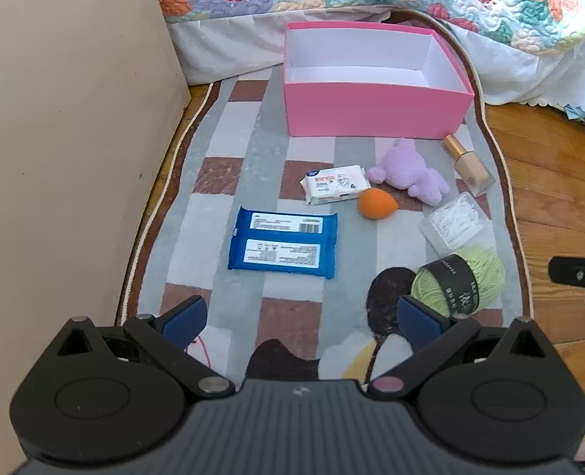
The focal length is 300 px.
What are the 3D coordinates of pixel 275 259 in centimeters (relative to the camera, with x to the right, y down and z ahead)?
(-2.0, 2.6, 34.6)

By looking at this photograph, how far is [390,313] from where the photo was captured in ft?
1.06

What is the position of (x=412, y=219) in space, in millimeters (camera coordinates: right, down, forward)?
(161, -23, 376)

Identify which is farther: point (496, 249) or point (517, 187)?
point (517, 187)

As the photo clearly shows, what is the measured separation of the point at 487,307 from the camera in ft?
1.05

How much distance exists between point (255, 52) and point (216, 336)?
0.50 meters

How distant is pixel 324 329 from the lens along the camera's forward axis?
12.70 inches

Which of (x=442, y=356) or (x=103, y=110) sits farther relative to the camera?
(x=103, y=110)

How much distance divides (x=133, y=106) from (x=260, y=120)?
20.9 centimetres

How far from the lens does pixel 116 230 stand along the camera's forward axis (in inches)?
13.38

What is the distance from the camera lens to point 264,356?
312mm

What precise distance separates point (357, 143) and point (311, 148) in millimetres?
72

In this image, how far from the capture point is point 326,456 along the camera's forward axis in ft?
0.13

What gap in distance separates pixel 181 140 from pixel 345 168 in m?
0.28

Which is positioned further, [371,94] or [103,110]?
[371,94]

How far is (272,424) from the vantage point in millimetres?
49

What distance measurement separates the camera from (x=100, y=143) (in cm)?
28.6
